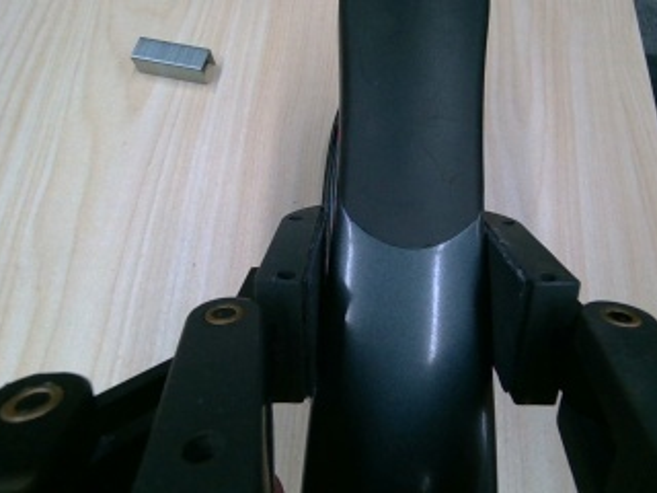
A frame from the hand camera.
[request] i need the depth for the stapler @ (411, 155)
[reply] The depth is 9.5 cm.
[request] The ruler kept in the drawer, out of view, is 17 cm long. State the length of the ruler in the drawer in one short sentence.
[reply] The ruler in the drawer is 17 cm long.
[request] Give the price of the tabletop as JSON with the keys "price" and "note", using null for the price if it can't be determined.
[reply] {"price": null, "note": "The price of the tabletop can't be told from the photo."}
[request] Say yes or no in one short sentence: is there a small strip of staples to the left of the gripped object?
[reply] Yes, a small strip of staples is to the left of the gripped object.
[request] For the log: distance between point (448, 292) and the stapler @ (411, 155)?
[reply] 3.1 cm
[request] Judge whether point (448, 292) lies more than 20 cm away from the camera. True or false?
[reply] False
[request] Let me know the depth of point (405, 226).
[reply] That's 9.4 cm.
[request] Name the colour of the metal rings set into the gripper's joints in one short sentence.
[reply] The metal rings are a brassy gold colour.
